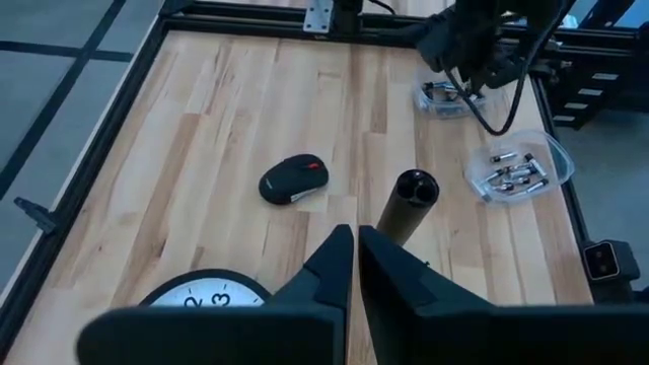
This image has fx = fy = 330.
the surface at x=75, y=184 depth: 49.5 cm
the surface at x=220, y=127 depth value: 57.8 cm
distance camera to the surface at x=295, y=208: 50.4 cm
the surface at x=405, y=177 distance to camera: 29.6 cm
camera range to the surface at x=176, y=303: 40.8 cm
the surface at x=607, y=174 z-depth: 158.4 cm
the surface at x=321, y=158 depth from viewpoint: 55.2 cm
